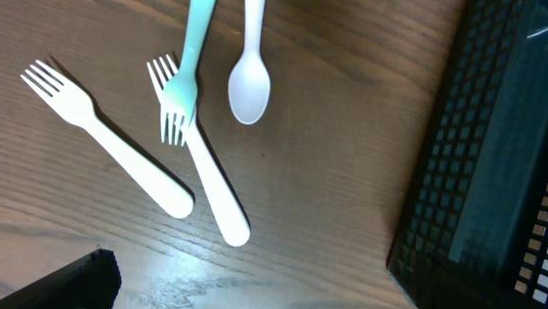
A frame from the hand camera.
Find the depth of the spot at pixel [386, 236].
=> 27.7 cm
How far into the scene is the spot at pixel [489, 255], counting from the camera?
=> 28.4 cm
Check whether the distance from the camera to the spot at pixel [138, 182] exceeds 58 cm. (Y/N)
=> N
